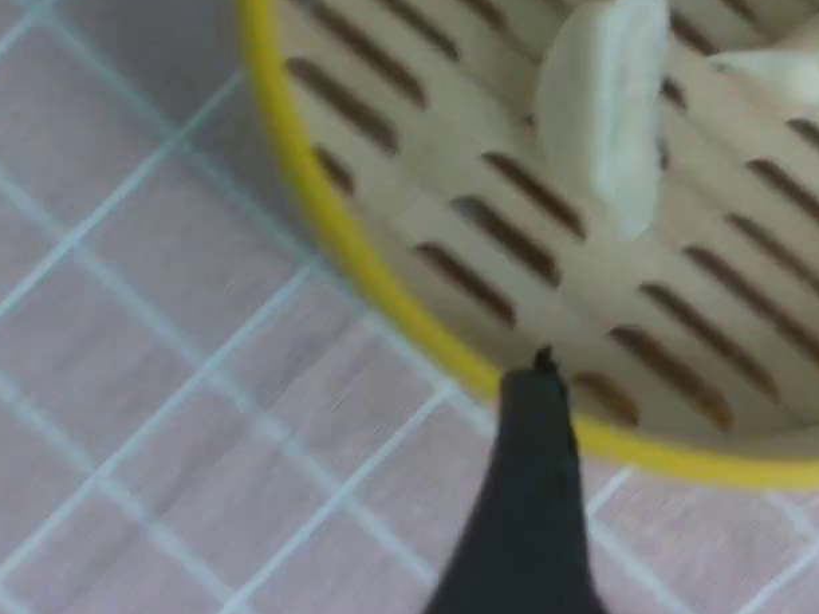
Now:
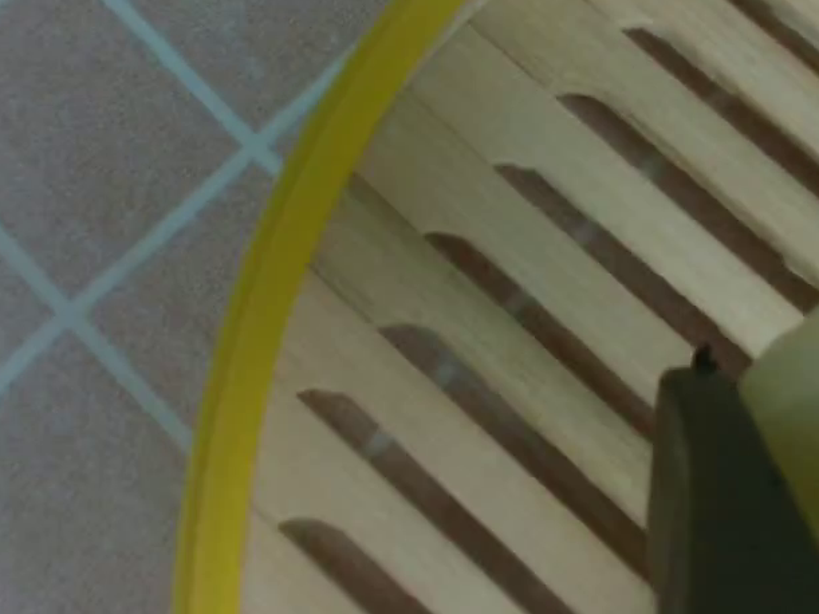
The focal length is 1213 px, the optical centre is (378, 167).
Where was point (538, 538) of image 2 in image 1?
[421, 1]
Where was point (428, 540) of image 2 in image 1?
[360, 2]
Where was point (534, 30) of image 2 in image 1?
out of view
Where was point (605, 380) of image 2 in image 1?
out of view
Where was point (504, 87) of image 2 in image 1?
out of view
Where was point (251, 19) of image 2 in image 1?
out of view
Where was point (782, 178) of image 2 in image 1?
out of view
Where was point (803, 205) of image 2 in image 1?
out of view
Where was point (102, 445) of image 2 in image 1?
out of view
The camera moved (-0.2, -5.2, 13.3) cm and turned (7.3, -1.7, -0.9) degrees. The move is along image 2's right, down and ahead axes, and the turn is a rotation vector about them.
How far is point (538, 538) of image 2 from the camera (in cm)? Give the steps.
In image 1: (421, 1)
Lens distortion: small
Without the rotation = (421, 1) rotated by (-7.3, 1.7, 0.9) degrees = (458, 157)
Disparity in y = 157 - 538 = -381 px
Pixels from centre = 157 - 167 = -10 px
Depth = (focal length * move down - pixels from centre * move ahead) / disparity = (1213 * (-5.2) - (-10) * 13.3) / (-381) = (-6307.6 - (-133)) / (-381) = -6174.6 / (-381) = 16.2 cm
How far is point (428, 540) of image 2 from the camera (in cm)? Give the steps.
In image 1: (360, 2)
Lens distortion: small
Without the rotation = (360, 2) rotated by (-7.3, 1.7, 0.9) degrees = (397, 158)
Disparity in y = 158 - 540 = -382 px
Pixels from centre = 158 - 167 = -9 px
Depth = (focal length * move down - pixels from centre * move ahead) / disparity = (1213 * (-5.2) - (-9) * 13.3) / (-382) = (-6307.6 - (-119.7)) / (-382) = -6187.9 / (-382) = 16.2 cm
